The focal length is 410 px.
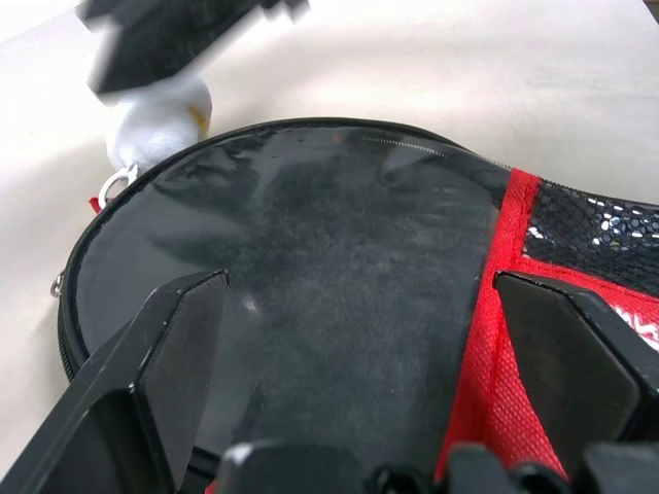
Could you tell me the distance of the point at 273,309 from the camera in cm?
13.9

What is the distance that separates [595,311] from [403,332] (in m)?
0.065

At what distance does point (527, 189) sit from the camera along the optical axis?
0.550 ft

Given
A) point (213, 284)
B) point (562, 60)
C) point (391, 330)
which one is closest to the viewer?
point (213, 284)

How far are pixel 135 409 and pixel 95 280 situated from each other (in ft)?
0.338

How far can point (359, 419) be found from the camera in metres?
0.113

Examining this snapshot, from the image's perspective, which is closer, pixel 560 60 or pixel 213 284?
pixel 213 284

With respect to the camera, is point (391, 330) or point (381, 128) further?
point (381, 128)

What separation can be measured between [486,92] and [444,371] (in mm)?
219

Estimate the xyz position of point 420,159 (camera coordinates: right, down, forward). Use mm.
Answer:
(42, -42, 186)

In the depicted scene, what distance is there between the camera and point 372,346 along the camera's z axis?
0.416 ft

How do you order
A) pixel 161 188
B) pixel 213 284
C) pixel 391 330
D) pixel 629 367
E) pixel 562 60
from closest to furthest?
1. pixel 629 367
2. pixel 213 284
3. pixel 391 330
4. pixel 161 188
5. pixel 562 60

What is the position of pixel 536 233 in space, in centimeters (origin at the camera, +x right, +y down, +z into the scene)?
(8.0, -0.7, 15.5)

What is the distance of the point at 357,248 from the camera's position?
156mm

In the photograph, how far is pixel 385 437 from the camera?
0.108m

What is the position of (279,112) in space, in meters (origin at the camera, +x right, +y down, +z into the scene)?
(-0.032, -0.090, 0.264)

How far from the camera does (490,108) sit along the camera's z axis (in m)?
0.256

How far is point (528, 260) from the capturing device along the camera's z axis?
146 millimetres

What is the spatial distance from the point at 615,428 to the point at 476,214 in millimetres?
114

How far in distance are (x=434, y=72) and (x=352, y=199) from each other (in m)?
0.173

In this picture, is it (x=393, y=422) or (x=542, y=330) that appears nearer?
(x=542, y=330)

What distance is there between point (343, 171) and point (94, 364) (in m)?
0.145

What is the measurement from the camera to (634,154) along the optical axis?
211mm
